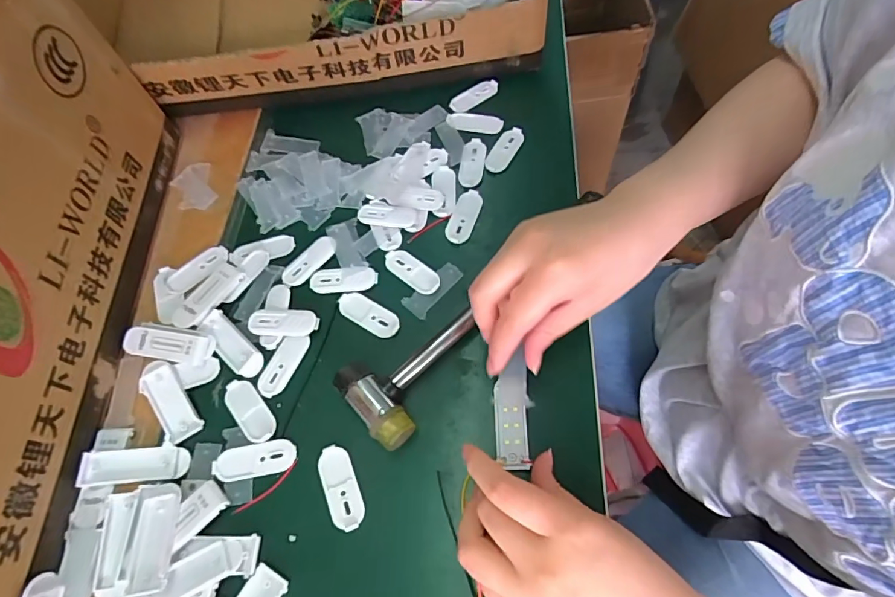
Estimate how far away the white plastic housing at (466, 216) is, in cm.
36.7
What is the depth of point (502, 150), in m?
0.394
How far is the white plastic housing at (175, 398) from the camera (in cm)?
30.8
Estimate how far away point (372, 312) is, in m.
0.331
